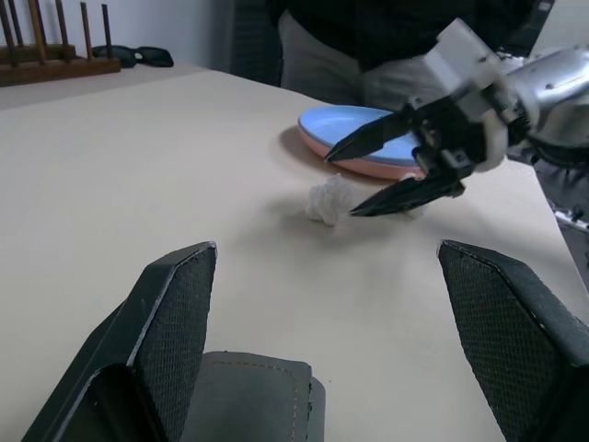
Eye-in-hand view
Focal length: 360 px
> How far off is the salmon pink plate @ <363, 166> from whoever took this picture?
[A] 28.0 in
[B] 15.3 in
B
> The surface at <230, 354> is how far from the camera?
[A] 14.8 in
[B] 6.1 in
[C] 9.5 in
B
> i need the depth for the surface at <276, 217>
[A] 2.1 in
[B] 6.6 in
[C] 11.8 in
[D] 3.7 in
C
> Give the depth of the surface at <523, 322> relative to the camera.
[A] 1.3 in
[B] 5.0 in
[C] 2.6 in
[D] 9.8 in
C
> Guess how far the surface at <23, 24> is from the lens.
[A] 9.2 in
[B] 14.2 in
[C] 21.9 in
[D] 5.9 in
C
